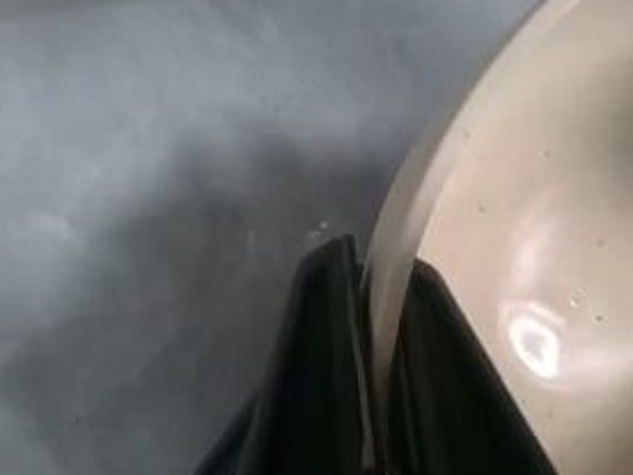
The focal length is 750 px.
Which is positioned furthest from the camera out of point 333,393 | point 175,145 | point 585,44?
point 175,145

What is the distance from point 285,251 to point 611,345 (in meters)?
0.47

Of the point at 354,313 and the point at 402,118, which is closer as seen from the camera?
the point at 354,313

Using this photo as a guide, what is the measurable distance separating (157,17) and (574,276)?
1.598 ft

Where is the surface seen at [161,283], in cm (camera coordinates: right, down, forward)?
(-12.9, 3.8, 61.9)

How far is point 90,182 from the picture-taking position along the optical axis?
1.957 feet

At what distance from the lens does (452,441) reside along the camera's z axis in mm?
79

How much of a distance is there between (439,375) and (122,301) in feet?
1.84

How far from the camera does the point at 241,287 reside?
0.63 meters

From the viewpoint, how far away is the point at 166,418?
2.117 feet

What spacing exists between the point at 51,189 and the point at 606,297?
512 mm

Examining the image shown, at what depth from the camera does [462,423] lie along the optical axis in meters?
0.08

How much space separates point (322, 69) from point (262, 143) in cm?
7.4

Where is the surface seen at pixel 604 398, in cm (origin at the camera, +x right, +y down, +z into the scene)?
(6.3, 3.5, 16.2)

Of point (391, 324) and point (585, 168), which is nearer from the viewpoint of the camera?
point (391, 324)

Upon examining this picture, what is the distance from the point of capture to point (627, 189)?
16.0 centimetres

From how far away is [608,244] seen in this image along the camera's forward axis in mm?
162

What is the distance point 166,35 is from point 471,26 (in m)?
0.24

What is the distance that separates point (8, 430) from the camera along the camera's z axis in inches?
24.73

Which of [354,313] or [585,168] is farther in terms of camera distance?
[585,168]

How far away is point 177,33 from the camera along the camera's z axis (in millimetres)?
586

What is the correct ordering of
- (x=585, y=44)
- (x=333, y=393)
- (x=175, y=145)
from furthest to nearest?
(x=175, y=145), (x=585, y=44), (x=333, y=393)

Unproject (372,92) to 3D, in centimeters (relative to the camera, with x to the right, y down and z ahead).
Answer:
(4.5, -11.5, 61.2)
